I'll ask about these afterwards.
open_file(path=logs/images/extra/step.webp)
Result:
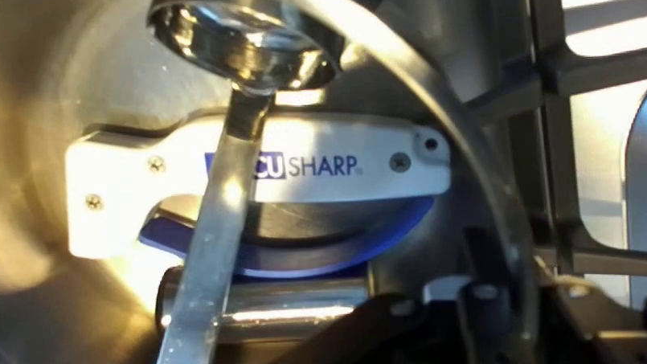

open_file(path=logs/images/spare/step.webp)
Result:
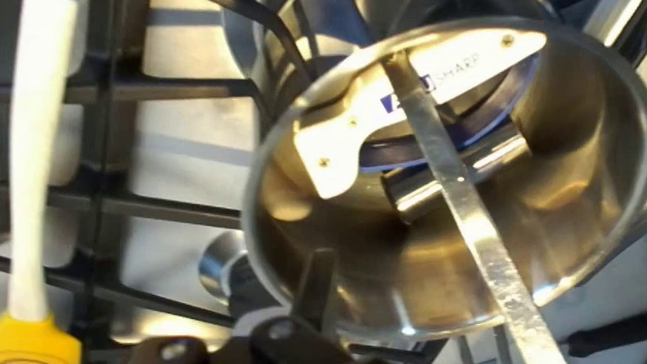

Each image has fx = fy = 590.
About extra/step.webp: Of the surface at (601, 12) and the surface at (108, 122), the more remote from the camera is the surface at (601, 12).
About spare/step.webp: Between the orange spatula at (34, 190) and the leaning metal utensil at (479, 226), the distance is 8.9 inches.
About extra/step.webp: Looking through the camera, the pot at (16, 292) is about 8.5 inches away.
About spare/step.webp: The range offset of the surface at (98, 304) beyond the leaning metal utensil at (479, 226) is 6.0 inches.
